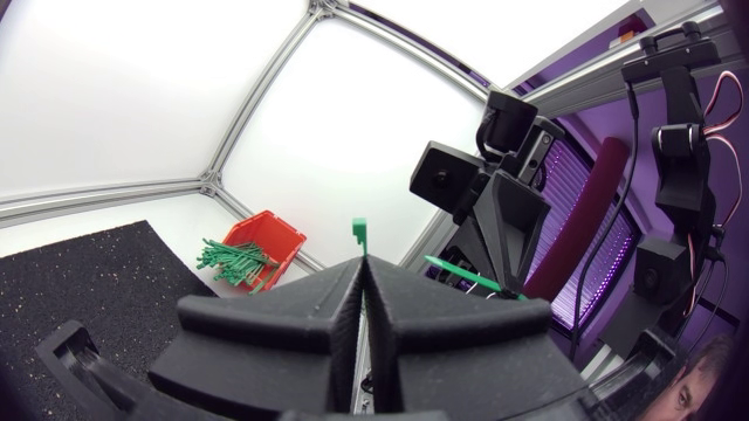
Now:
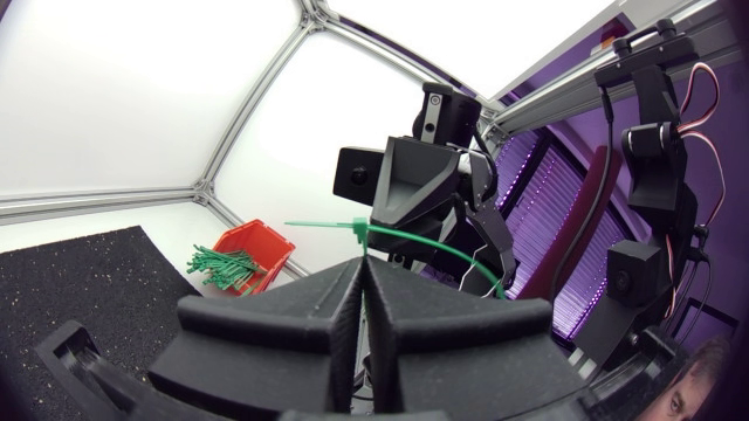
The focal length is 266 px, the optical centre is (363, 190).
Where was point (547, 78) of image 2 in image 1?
[555, 68]
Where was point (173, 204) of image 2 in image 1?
[180, 196]
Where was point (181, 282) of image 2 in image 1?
[191, 278]
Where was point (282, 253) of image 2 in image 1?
[293, 244]
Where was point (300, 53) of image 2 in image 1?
[308, 40]
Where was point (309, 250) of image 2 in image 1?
[321, 242]
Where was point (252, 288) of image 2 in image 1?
[264, 282]
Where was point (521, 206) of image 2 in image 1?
hidden
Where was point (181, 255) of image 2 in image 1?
[191, 250]
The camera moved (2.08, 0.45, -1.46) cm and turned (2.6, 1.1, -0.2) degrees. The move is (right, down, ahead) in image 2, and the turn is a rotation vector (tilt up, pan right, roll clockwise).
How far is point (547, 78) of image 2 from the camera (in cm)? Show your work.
Match in image 1: (555, 68)
Lens distortion: too large to triangulate
Estimated depth ≈ 153.3 cm
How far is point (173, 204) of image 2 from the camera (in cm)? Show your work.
Match in image 1: (180, 196)
Lens distortion: too large to triangulate
Estimated depth ≈ 68.4 cm
